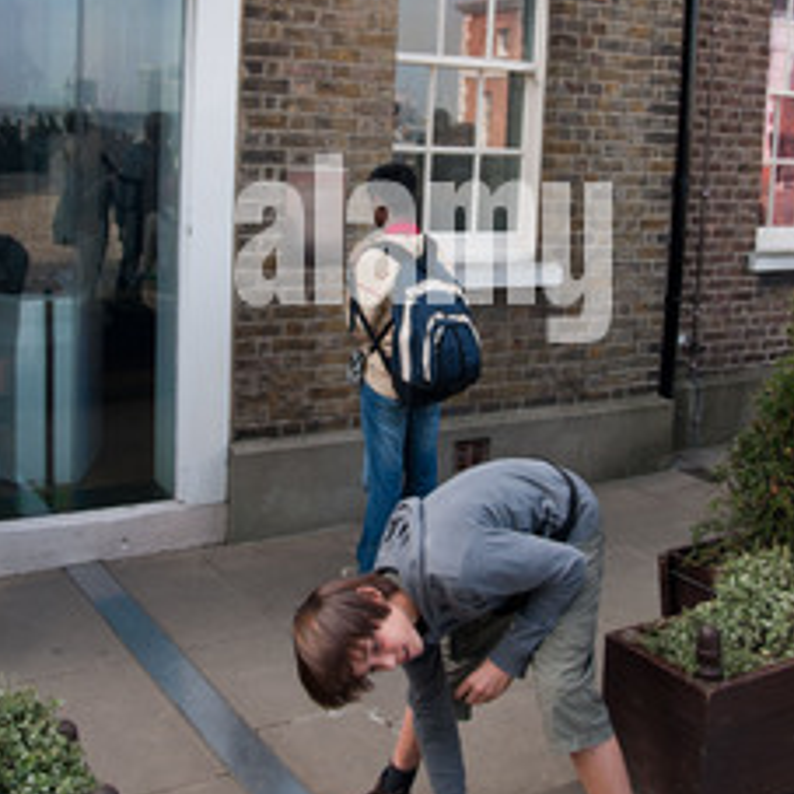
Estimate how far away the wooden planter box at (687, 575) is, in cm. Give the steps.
Edges: (680, 546), (680, 614)
Physical size ≈ 27.2 cm
Apparent size = 614 − 546 = 68 px
Focal length ≈ 1260 px
Distance from the camera = focal length × physical size / apparent size = 1260 × 27.2 / 68 = 504.0 cm
